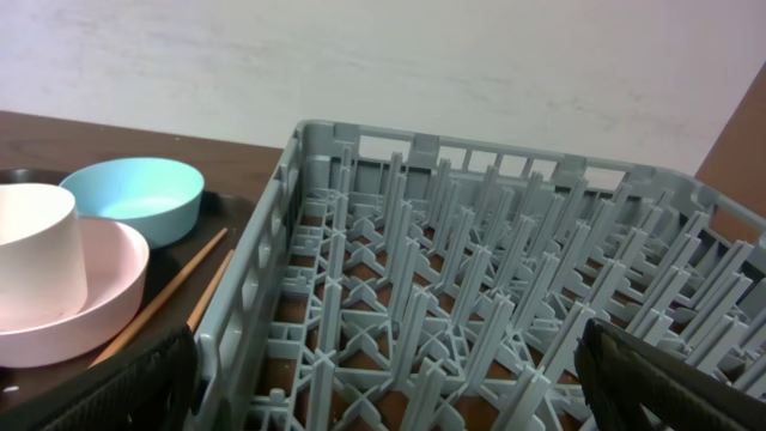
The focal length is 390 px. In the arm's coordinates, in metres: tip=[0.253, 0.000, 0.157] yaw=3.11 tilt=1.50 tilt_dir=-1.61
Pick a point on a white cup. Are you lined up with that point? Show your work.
White cup: pixel (36, 252)
Where the gripper would land if lowered straight down: below the picture
Offset right in the picture ≈ -0.194 m
Offset up in the picture ≈ 0.117 m
Picture right, in the arm's axes = (cos(yaw), sin(yaw)) = (cos(3.11), sin(3.11)) = (-1.000, 0.032)
Picture up, in the arm's axes = (-sin(yaw), cos(yaw)) = (-0.032, -1.000)
Move = offset right · picture right + offset up · picture up = -0.194 · (-1.000, 0.032) + 0.117 · (-0.032, -1.000) = (0.190, -0.123) m
New position = tip + move = (0.253, 0.000) + (0.190, -0.123) = (0.443, -0.123) m
Length of the move = √(0.190² + (-0.123)²) = 0.226 m
Lined up (within 0.02 m)? 0.226 ≥ 0.02, so no
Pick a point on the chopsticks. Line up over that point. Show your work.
Chopsticks: pixel (171, 285)
Where the gripper would land if lowered straight down: below the picture
Offset right in the picture ≈ -0.158 m
Offset up in the picture ≈ 0.186 m
Picture right, in the arm's axes = (cos(yaw), sin(yaw)) = (cos(3.11), sin(3.11)) = (-1.000, 0.032)
Picture up, in the arm's axes = (-sin(yaw), cos(yaw)) = (-0.032, -1.000)
Move = offset right · picture right + offset up · picture up = -0.158 · (-1.000, 0.032) + 0.186 · (-0.032, -1.000) = (0.152, -0.191) m
New position = tip + move = (0.253, 0.000) + (0.152, -0.191) = (0.405, -0.191) m
Length of the move = √(0.152² + (-0.191)²) = 0.244 m
Lined up to begin with (within 0.02 m)? 0.244 ≥ 0.02, so no
